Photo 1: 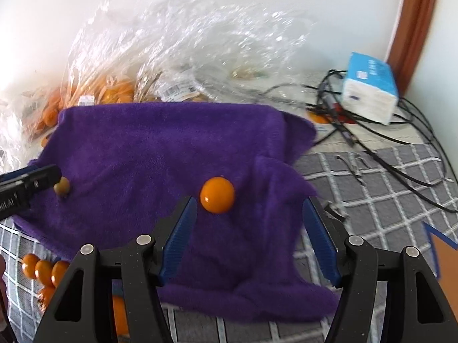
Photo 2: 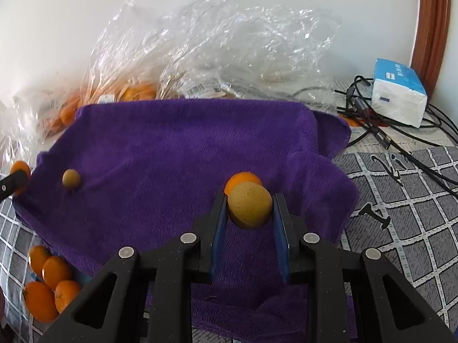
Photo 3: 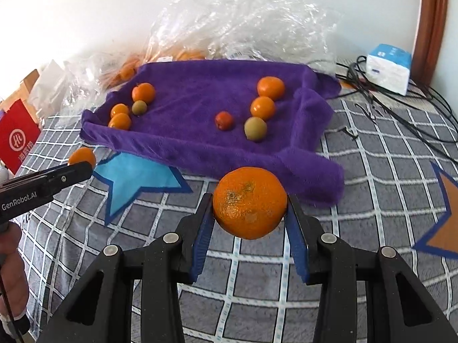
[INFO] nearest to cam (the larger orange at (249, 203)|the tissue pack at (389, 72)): The larger orange
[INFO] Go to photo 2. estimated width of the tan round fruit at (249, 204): 2.3 centimeters
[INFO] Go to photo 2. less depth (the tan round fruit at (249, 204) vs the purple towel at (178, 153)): The tan round fruit
